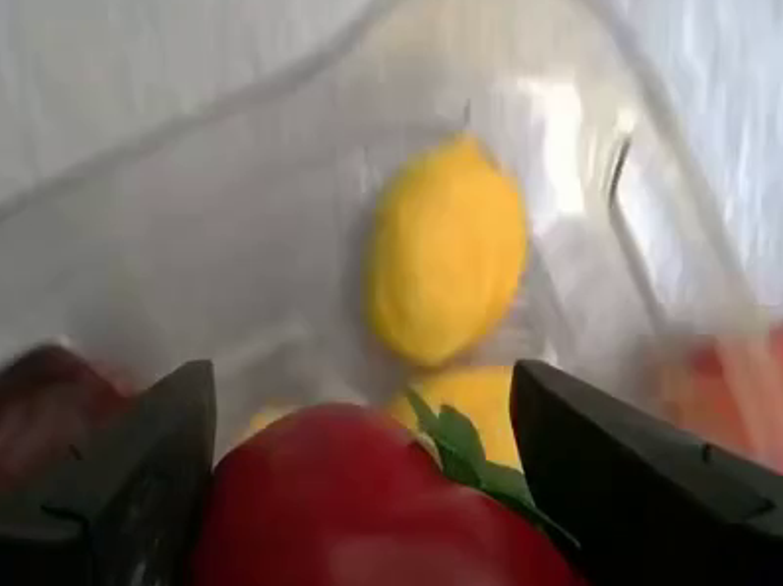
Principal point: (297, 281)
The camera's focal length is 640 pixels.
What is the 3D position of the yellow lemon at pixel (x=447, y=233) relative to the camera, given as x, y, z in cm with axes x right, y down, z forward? (4.4, -1.4, 18.9)
